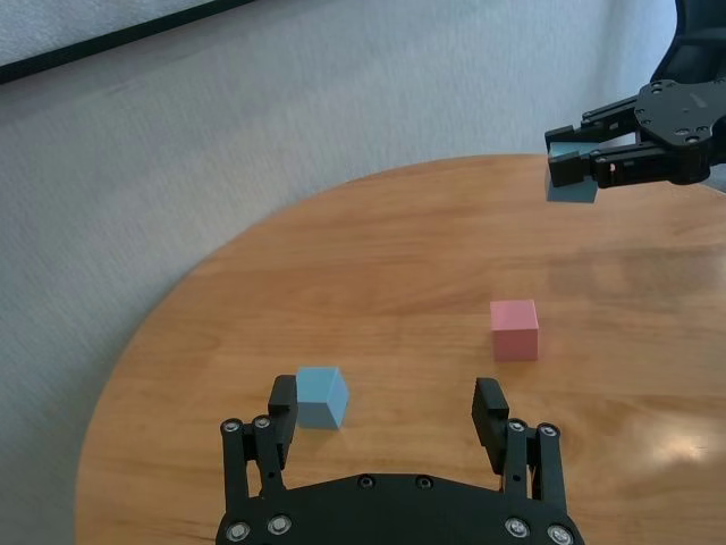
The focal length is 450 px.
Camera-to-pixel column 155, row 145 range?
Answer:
roughly 475 millimetres
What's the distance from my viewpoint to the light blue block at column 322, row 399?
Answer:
roughly 290 millimetres
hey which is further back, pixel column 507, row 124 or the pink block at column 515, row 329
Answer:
pixel column 507, row 124
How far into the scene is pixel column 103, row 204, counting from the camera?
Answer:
roughly 452 millimetres
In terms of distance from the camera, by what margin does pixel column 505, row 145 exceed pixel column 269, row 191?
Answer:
roughly 441 millimetres
